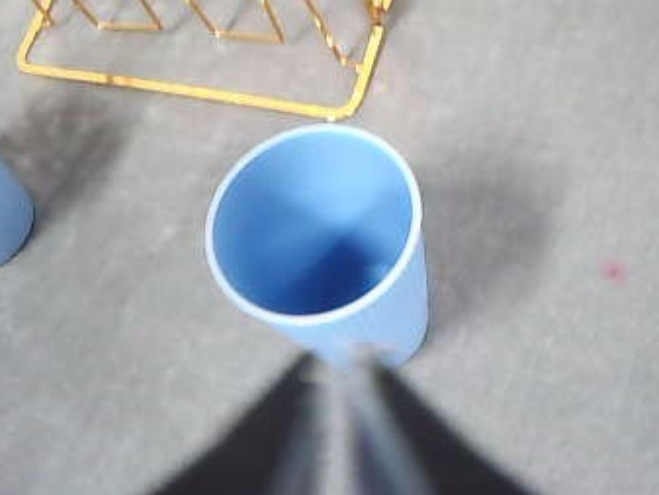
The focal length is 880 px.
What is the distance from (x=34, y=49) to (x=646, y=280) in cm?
39.0

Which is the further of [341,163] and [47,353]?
[47,353]

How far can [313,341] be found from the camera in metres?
0.34

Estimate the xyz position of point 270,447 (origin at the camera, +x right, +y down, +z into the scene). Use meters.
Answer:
(-0.006, 0.022, 0.098)

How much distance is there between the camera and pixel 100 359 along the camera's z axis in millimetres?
450

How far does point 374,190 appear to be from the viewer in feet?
1.22

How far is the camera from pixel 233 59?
0.51 m

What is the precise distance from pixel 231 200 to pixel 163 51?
0.678 ft

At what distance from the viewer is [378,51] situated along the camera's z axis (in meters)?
0.49

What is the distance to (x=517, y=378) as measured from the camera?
39.4cm

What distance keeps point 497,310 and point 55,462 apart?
22.2cm

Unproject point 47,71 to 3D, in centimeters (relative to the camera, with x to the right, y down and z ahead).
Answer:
(-17.2, -10.8, 53.9)

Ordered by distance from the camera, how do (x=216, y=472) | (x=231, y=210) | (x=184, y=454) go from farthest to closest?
1. (x=184, y=454)
2. (x=231, y=210)
3. (x=216, y=472)

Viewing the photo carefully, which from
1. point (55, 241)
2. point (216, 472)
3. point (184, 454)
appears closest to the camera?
point (216, 472)

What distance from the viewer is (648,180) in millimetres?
416

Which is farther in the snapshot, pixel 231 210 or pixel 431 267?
pixel 431 267

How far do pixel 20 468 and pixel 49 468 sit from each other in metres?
0.01

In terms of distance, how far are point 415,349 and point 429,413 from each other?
0.992 feet

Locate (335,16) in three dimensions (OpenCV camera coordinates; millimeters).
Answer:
(3, -134, 506)

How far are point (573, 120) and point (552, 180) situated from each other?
0.118ft

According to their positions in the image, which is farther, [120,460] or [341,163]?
[120,460]

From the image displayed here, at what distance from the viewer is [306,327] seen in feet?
1.06

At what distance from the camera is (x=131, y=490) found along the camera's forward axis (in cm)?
41.6
